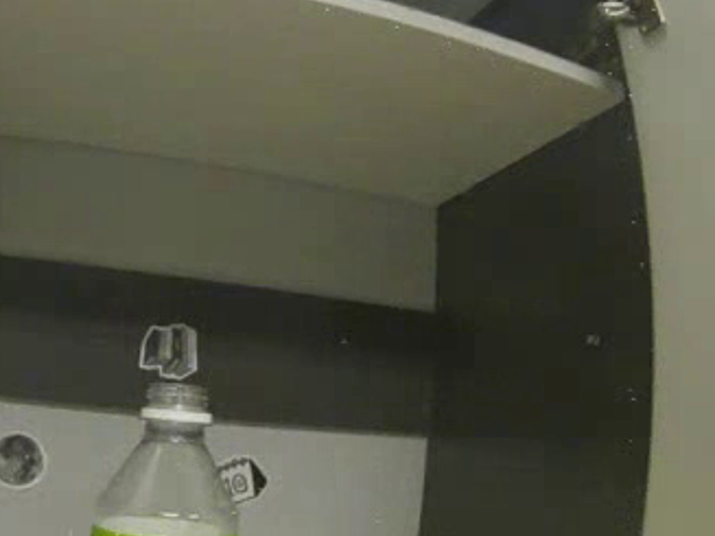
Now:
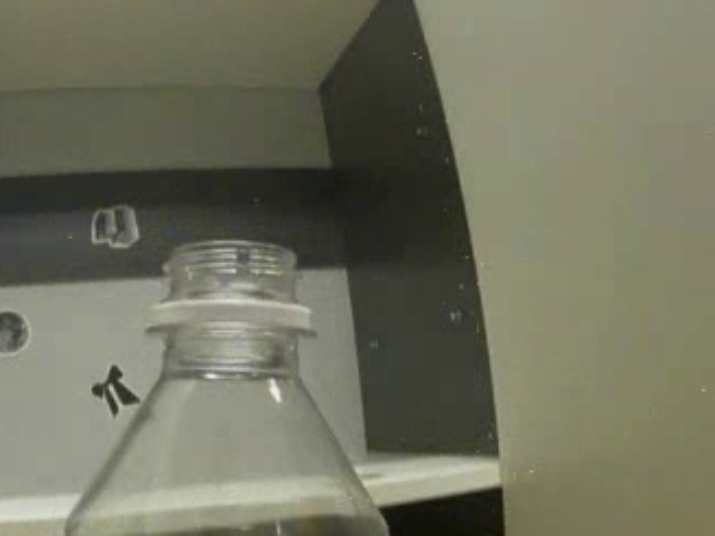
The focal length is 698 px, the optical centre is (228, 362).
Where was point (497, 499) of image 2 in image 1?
out of view
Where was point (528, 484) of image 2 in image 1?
out of view
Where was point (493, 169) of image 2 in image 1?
[698, 442]
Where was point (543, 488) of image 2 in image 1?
out of view
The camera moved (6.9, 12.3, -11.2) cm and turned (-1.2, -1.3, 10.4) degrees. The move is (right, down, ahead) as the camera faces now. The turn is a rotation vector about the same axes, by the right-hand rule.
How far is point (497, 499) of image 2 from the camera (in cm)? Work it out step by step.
Match in image 1: out of view, so can't triangulate
Depth by eye ≈ 39.6 cm
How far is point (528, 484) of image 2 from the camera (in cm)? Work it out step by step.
Match in image 1: out of view, so can't triangulate
Depth by eye ≈ 36.4 cm
